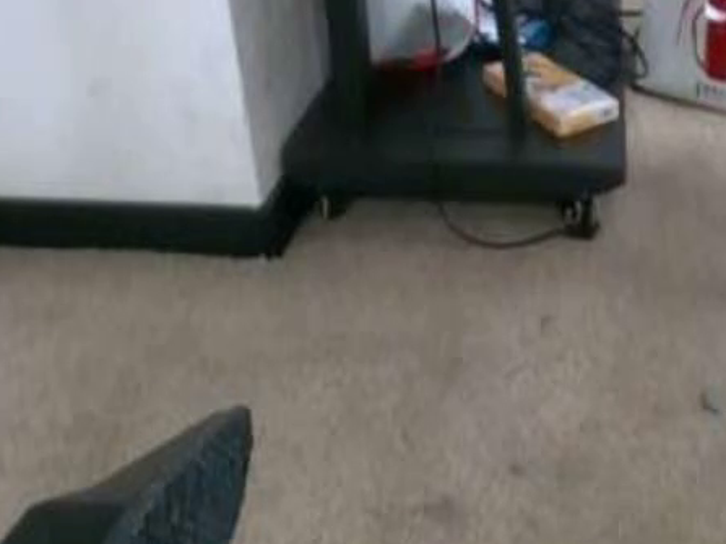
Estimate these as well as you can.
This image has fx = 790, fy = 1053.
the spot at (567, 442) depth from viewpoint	67.9 cm
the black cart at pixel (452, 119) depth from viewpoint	102.1 cm
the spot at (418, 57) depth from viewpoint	111.5 cm
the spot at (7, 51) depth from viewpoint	96.8 cm
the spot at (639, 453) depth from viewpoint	65.6 cm
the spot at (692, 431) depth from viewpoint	66.7 cm
